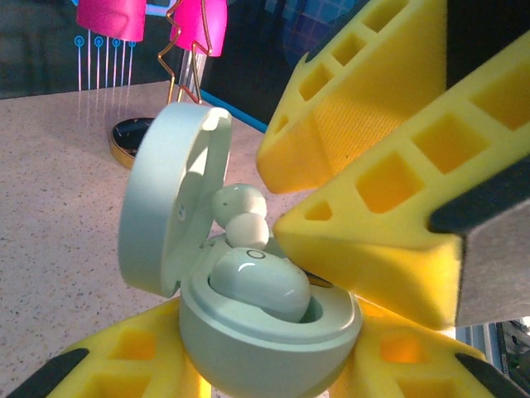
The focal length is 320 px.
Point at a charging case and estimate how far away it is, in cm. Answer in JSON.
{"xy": [251, 354], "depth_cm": 5.3}
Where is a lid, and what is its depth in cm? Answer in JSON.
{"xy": [177, 173], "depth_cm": 5.0}
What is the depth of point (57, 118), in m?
0.484
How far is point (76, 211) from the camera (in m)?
0.354
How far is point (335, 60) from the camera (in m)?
0.086
